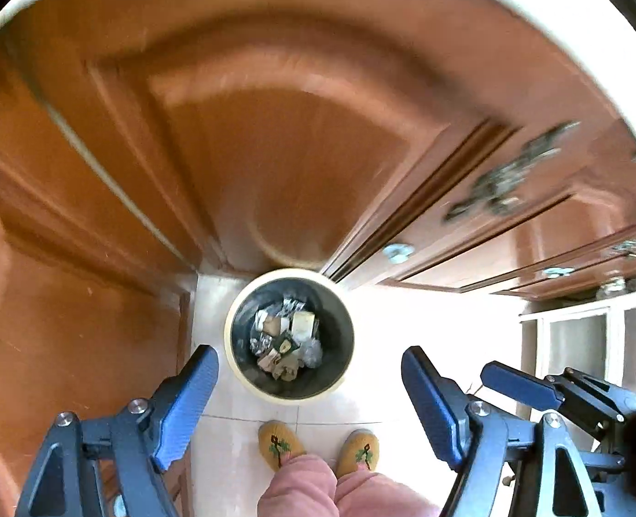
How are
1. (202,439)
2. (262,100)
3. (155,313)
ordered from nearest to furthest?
(262,100)
(155,313)
(202,439)

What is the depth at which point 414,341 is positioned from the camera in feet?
2.464

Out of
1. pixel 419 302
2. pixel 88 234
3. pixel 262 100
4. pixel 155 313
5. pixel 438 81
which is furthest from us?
pixel 419 302

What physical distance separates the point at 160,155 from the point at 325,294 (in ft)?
1.351

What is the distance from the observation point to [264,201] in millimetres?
287

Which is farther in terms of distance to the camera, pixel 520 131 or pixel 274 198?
pixel 274 198

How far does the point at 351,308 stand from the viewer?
51.4cm

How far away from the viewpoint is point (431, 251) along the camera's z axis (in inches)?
16.25

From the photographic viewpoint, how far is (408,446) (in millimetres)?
672

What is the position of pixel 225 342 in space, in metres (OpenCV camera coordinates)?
(-0.156, 0.141, 0.448)

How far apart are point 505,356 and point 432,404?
1.001 meters

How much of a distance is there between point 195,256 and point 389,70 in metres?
0.489

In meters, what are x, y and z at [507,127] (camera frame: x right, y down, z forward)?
(0.117, -0.083, 0.133)

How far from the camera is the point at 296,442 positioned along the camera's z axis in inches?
23.67

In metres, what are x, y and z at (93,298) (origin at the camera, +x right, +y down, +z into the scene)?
(-0.235, 0.038, 0.226)

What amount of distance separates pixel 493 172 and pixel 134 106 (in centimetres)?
26.0

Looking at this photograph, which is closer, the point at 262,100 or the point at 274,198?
the point at 262,100

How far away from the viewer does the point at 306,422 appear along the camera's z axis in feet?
2.119

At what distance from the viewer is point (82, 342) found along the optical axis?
0.653 feet

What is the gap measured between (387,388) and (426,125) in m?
0.717

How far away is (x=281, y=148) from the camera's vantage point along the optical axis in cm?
19.9

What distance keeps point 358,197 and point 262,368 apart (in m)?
0.493

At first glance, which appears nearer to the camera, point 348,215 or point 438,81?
point 438,81
